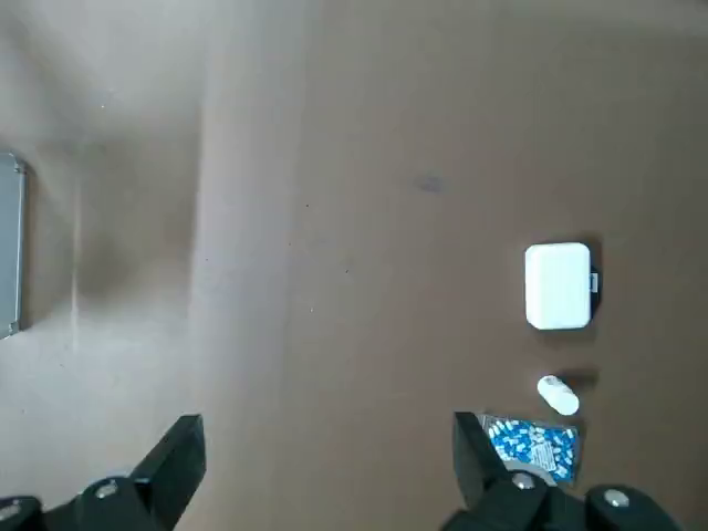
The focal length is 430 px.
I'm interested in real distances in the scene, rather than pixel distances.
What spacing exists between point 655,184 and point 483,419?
0.38 m

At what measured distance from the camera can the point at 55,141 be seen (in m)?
0.57

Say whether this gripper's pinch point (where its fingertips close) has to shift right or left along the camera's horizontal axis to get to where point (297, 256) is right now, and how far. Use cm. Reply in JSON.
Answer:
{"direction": "left", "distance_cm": 7.0}

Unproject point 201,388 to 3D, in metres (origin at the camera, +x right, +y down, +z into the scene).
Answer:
(-0.217, 0.172, 0.603)

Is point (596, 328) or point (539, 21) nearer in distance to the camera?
point (539, 21)

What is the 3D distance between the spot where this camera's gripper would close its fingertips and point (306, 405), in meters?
0.47

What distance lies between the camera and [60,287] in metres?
0.59

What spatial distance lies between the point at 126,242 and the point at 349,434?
1.332 ft

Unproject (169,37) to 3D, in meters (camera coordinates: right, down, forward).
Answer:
(-0.239, -0.297, 0.547)

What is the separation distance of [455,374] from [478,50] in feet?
1.39

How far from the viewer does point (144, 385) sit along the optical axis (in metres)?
0.61

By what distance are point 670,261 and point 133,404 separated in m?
0.76

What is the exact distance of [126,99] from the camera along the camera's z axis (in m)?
0.56

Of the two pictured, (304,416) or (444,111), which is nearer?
(444,111)

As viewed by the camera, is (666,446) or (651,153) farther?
(666,446)

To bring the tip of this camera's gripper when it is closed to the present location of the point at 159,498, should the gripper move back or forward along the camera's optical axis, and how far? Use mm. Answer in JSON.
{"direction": "back", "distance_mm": 46}

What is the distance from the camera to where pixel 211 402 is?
605mm

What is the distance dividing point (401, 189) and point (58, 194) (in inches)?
18.24

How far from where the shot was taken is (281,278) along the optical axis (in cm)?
58.0

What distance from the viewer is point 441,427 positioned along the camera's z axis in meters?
0.60

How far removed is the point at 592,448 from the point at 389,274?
376mm

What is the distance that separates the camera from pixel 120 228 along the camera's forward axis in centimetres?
57.9

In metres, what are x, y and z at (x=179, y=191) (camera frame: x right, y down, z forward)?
(-0.235, -0.101, 0.570)

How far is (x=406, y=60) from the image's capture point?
540mm

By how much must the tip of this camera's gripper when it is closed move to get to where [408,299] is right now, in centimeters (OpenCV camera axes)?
(8.0, -1.2, 42.1)
